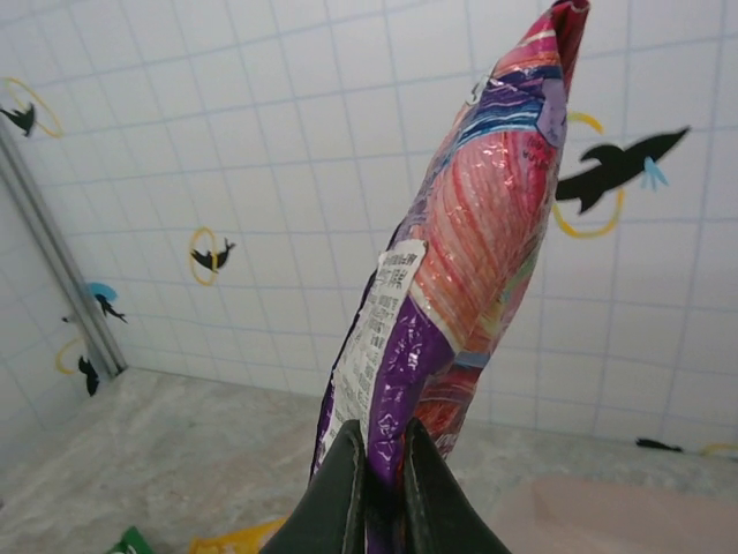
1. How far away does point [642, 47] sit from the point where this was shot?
~38.4 cm
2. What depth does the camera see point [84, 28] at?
~58.2 cm
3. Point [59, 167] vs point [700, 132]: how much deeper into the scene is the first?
~32.7 cm
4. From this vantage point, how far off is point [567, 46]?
~8.1 cm
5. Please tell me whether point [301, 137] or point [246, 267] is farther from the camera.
Point [246, 267]
